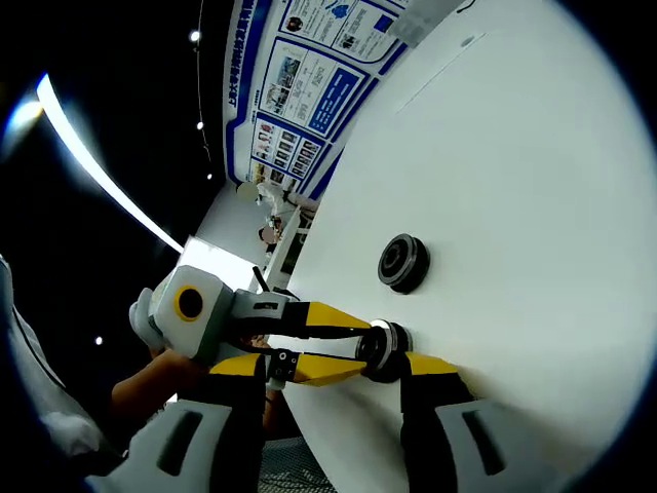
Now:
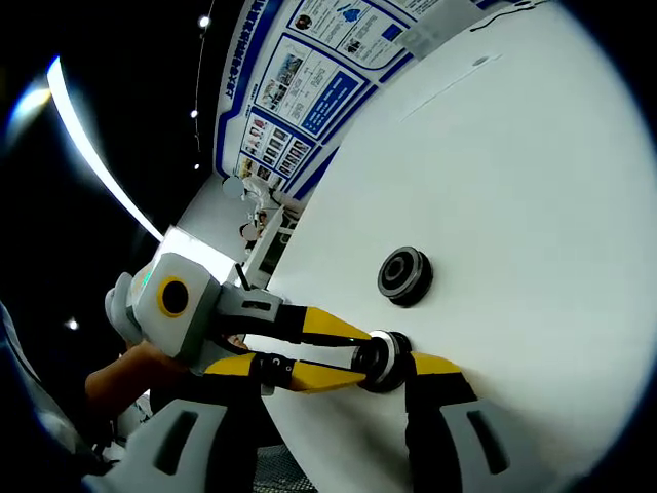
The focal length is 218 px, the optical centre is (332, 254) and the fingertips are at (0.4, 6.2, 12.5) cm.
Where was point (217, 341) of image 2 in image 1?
[232, 342]
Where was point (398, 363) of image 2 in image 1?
[394, 355]
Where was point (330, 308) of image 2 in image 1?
[331, 302]
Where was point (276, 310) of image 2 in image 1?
[283, 308]
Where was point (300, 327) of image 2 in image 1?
[304, 321]
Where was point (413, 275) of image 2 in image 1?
[407, 261]
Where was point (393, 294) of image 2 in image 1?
[391, 281]
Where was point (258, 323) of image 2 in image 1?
[268, 321]
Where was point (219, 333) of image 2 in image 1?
[236, 335]
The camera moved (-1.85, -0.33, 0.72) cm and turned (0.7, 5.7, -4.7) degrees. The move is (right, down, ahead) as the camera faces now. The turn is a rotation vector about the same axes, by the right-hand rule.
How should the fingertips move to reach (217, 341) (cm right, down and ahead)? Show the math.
Same point in image 1: (232, 342)
Lens distortion: too large to triangulate
Estimated depth ~ 14.1 cm
Right of the camera ~ -8.9 cm
Down from the camera ~ 6.7 cm
From the fingertips = (right, down, depth) - fingertips = (-8.9, 6.7, 14.1) - (0.4, 6.2, 12.5) = (-9.3, 0.5, 1.6) cm
Between the fingers? no
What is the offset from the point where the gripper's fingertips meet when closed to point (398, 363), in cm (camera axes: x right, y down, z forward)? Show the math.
Same point in image 1: (394, 355)
Lens distortion: significant, but it mostly cancels in the depth
Corrected for the turn = (394, 355) rotated by (-0.7, -5.7, 4.7) degrees = (363, 360)
Disparity in x = 363 - 398 = -35 px
Pixels from centre = 363 - 332 = 31 px
Depth = (focal length * move right - pixels from centre * move ahead) / disparity = (218 * (-1.85) - 31 * 0.72) / (-35) = (-403.3 - 22.32) / (-35) = -425.62 / (-35) = 12.2 cm
Right of the camera ~ 4.1 cm
Down from the camera ~ 7.0 cm
From the fingertips = (right, down, depth) - fingertips = (4.1, 7.0, 12.2) - (0.4, 6.2, 12.5) = (3.7, 0.8, -0.3) cm
Between the fingers? maybe
